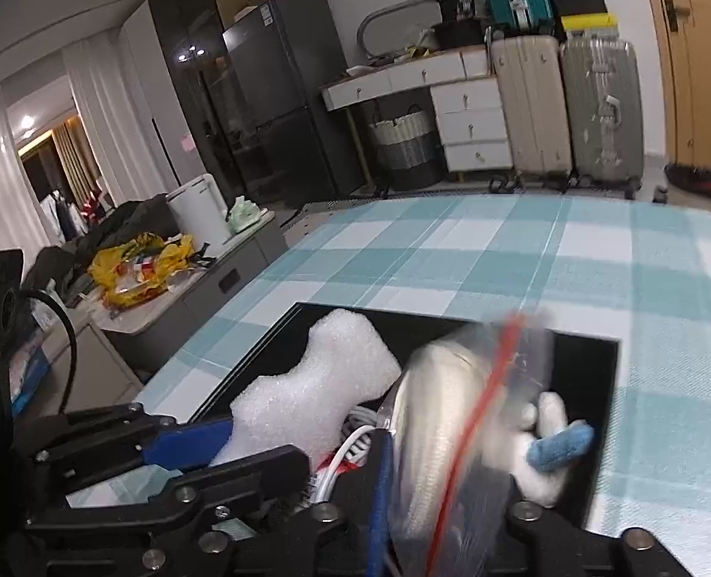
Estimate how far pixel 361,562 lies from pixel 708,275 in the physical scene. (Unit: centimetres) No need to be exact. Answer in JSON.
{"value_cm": 35}
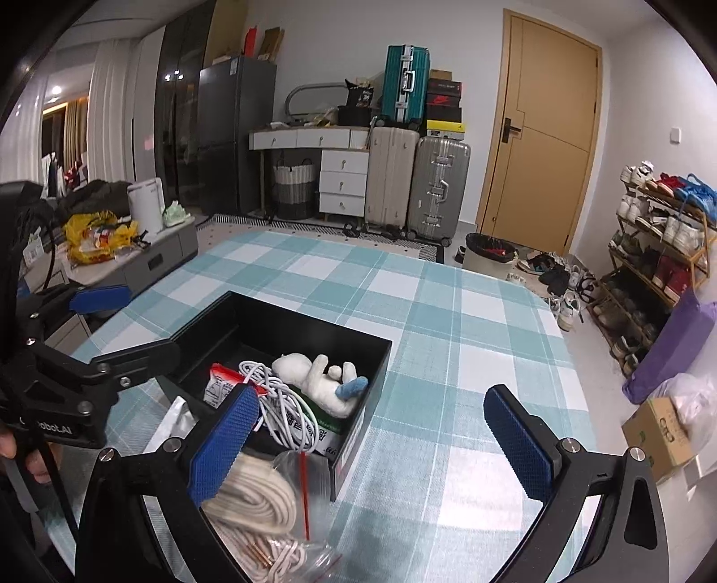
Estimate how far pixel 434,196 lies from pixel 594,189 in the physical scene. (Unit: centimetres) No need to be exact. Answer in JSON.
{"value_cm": 152}
